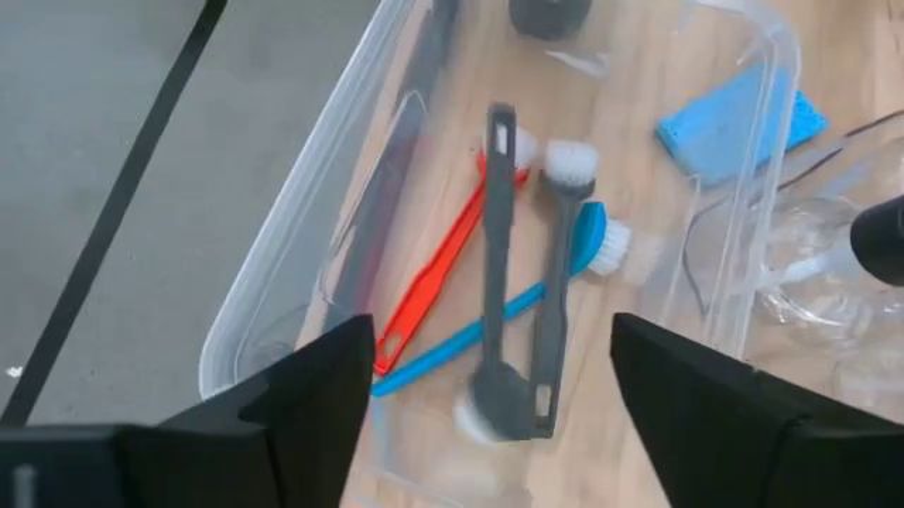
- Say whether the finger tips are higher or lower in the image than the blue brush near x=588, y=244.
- lower
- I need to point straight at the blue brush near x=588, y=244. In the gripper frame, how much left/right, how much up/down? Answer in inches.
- 2.9in right and 1.4in down
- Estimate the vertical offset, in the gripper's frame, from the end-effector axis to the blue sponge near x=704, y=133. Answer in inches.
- 1.1in up
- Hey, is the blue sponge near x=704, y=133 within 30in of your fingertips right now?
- yes
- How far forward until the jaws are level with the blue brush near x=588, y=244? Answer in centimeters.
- 18.3cm
